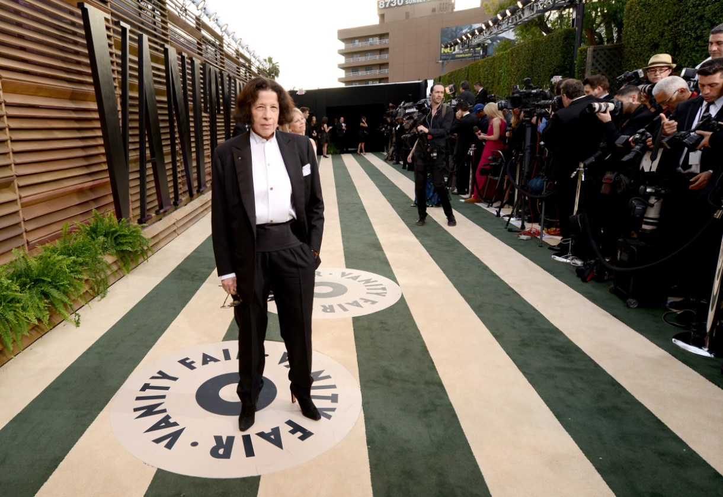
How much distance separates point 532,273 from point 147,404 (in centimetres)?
398

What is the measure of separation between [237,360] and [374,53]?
77179mm

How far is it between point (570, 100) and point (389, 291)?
320 cm

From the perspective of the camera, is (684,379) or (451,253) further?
(451,253)

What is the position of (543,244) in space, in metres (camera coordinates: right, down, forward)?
(2.45, -0.06, 6.30)

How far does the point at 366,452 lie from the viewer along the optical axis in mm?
2346

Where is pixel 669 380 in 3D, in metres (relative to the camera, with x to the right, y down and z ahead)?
(1.97, 0.85, 2.99)

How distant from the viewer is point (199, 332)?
3.75 meters

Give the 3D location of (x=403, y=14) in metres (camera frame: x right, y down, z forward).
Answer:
(6.14, -34.38, 68.69)

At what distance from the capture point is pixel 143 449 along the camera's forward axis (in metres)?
2.37

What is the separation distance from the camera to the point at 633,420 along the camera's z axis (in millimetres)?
2605

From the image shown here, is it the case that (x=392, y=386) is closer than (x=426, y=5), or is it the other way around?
(x=392, y=386)

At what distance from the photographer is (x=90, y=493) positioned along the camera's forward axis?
6.82ft

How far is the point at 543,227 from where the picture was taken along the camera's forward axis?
21.0 feet

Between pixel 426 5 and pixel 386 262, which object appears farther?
pixel 426 5

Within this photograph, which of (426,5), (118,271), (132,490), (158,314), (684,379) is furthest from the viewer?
(426,5)

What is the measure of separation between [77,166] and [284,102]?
144 inches

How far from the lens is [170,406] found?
2732 millimetres

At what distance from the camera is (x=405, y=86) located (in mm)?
23078

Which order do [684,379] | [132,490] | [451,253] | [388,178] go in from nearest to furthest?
[132,490] → [684,379] → [451,253] → [388,178]

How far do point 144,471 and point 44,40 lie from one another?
432 centimetres

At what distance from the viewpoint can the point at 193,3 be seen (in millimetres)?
9617

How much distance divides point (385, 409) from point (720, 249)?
2.71 metres
